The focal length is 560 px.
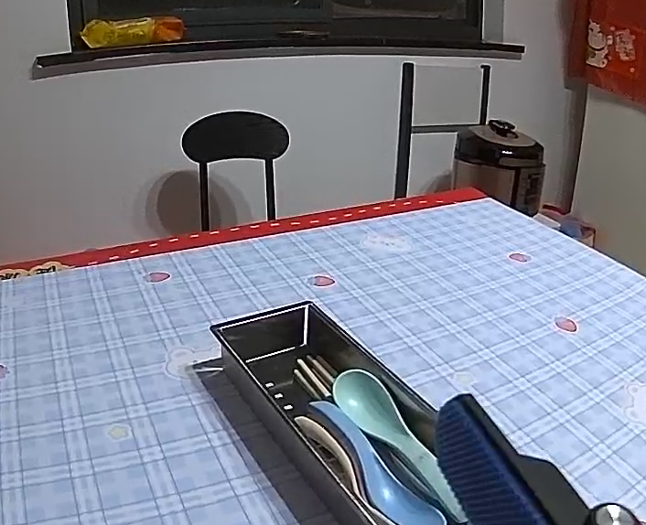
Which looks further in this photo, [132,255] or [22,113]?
[22,113]

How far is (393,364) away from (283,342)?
10.0 centimetres

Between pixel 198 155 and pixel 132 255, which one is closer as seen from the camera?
pixel 132 255

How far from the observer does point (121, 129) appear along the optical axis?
1.303m

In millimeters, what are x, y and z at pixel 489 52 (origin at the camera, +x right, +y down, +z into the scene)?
(600, -706, 1797)

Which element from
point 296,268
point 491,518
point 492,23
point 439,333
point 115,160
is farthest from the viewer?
point 492,23

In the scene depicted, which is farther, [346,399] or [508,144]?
[508,144]

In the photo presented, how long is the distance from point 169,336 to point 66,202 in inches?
37.77

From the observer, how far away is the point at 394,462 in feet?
1.160

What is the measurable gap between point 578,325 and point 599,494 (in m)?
0.240

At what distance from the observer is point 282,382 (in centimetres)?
45.9

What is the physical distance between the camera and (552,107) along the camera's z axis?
6.737 ft

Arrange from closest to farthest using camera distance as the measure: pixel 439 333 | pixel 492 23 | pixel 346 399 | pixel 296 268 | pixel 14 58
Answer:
pixel 346 399
pixel 439 333
pixel 296 268
pixel 14 58
pixel 492 23

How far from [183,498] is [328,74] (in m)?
1.380

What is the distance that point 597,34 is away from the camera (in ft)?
5.798

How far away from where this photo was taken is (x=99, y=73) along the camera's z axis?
122.2 cm

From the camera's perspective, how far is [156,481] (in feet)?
1.140

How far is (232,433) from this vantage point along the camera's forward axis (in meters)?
0.400

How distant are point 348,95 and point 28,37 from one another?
89.4 cm

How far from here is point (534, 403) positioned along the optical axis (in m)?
0.443

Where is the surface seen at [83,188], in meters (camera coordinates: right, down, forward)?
(-0.593, -0.185, 1.311)

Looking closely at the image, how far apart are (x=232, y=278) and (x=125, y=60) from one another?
88.5cm

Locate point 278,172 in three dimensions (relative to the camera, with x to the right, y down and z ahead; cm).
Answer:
(-12.2, -25.3, 157.3)
